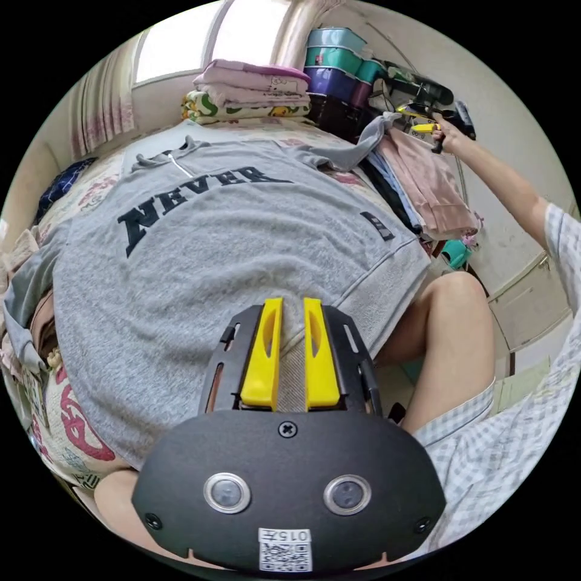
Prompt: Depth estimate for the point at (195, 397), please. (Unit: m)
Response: About 0.153 metres.

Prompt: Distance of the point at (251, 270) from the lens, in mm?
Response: Somewhere near 243 millimetres.

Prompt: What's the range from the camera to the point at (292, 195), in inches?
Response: Depth: 14.1 inches.

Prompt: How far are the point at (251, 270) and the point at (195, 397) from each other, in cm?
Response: Roughly 18.2 centimetres.

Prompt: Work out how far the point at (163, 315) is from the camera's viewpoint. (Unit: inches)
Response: It's about 7.4 inches away.

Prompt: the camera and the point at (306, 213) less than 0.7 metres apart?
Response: yes

